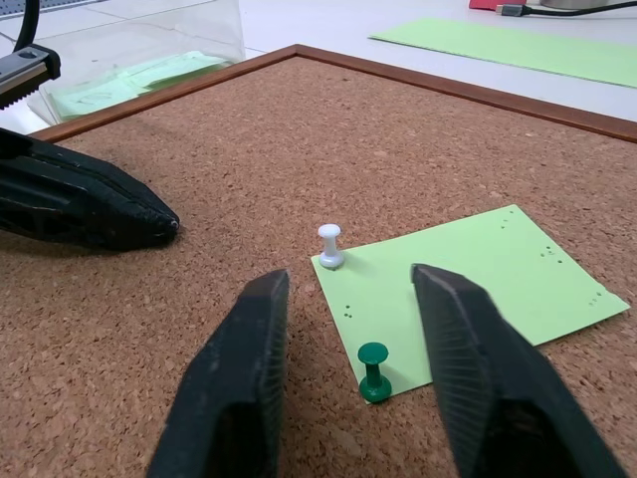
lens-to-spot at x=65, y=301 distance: 5 in.
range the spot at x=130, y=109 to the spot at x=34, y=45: 3 in.
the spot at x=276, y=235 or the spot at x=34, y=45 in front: The spot at x=276, y=235.
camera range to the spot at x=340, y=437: 3 in.
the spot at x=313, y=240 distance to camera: 5 in.
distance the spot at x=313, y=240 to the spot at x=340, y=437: 3 in.
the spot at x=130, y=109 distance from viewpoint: 9 in.
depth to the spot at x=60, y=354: 4 in.
